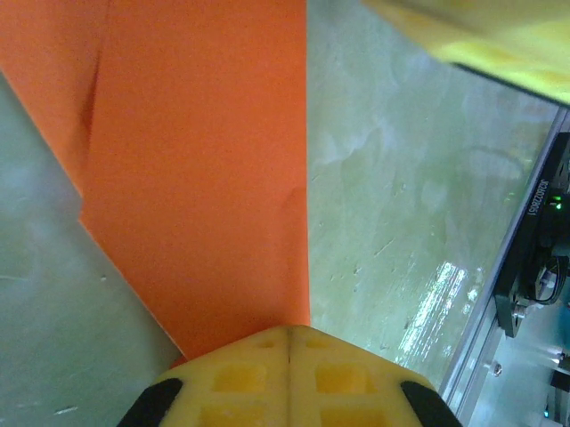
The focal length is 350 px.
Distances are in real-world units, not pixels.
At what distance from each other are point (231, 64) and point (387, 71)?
0.066m

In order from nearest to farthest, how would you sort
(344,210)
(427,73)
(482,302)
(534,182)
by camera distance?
1. (344,210)
2. (427,73)
3. (482,302)
4. (534,182)

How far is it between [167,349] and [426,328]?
0.139m

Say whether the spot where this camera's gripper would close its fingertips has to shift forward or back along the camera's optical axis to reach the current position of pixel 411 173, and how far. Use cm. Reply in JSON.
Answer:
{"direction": "forward", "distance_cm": 4.0}

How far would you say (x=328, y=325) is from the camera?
0.365ft

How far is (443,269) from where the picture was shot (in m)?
0.174

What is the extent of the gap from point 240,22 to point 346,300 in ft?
0.285

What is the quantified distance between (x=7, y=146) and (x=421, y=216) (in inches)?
5.45

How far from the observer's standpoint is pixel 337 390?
0.072 meters

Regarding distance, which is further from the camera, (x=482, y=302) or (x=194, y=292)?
(x=482, y=302)

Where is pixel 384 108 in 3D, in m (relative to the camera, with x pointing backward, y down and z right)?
(-0.115, -0.034, 0.033)

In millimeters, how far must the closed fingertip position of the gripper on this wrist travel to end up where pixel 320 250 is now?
22

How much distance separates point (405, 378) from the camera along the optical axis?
6.4 cm

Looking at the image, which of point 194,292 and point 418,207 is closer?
point 194,292

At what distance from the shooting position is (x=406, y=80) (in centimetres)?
12.2

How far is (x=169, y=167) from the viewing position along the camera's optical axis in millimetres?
62

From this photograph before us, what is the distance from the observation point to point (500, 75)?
56 mm

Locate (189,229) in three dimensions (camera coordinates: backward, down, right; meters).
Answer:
(-0.067, 0.003, -0.018)

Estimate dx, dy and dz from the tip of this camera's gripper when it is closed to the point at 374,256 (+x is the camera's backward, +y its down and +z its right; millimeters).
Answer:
(-30, -14, 31)

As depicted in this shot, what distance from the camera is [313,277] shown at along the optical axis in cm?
10.2

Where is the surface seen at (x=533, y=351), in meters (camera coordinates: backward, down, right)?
(-0.427, 0.171, 0.307)

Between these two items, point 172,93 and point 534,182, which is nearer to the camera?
point 172,93

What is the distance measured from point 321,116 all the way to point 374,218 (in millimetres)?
44

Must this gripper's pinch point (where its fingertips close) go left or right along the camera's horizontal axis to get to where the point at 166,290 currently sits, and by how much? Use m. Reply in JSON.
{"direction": "left", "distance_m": 0.023}

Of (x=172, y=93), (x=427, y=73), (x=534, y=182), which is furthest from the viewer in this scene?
(x=534, y=182)

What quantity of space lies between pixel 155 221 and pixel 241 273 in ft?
0.075

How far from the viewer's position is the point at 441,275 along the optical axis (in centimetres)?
17.3
